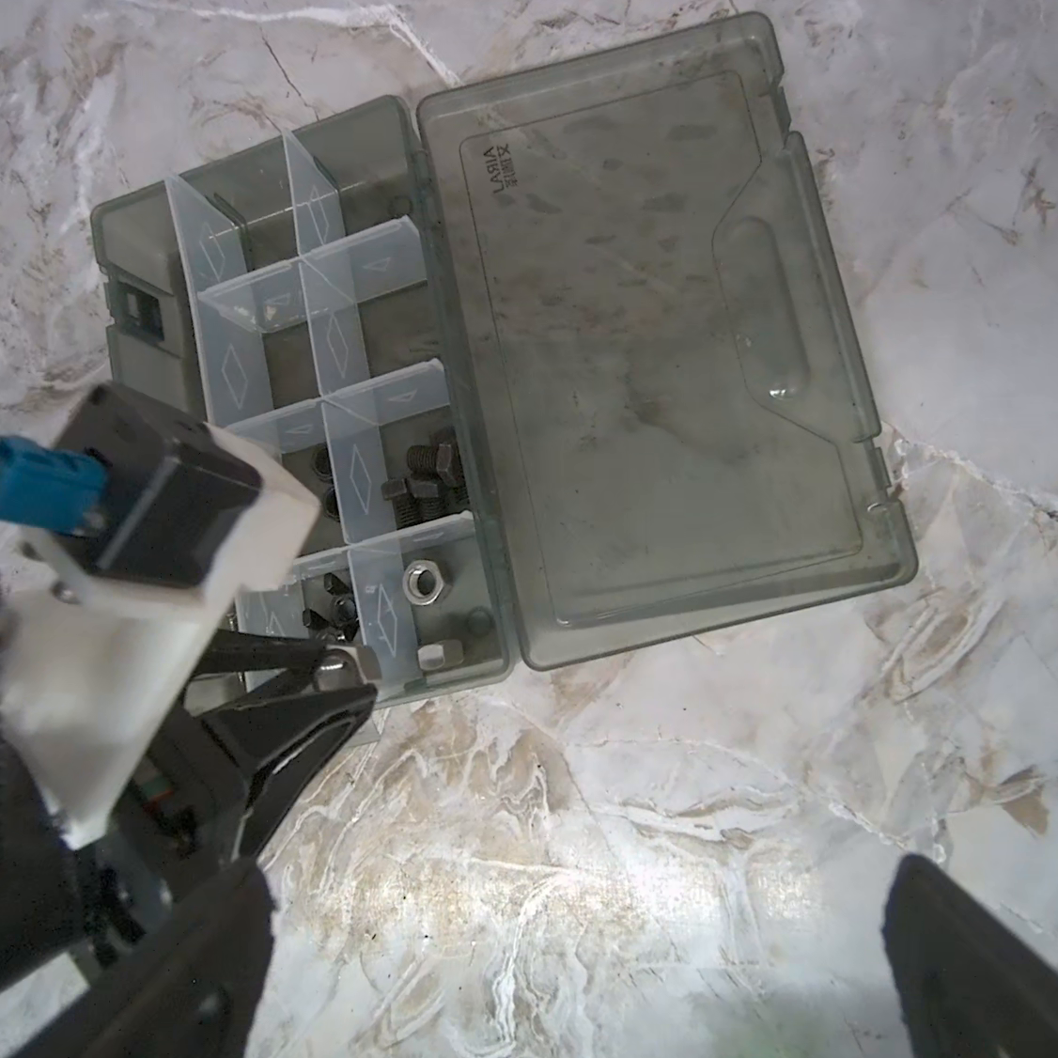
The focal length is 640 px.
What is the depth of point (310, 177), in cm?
36.0
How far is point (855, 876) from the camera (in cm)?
31.4
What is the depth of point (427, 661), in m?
0.334
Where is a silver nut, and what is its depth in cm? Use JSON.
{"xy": [427, 584], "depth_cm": 36.2}
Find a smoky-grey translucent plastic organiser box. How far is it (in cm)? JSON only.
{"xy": [559, 283], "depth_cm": 36.6}
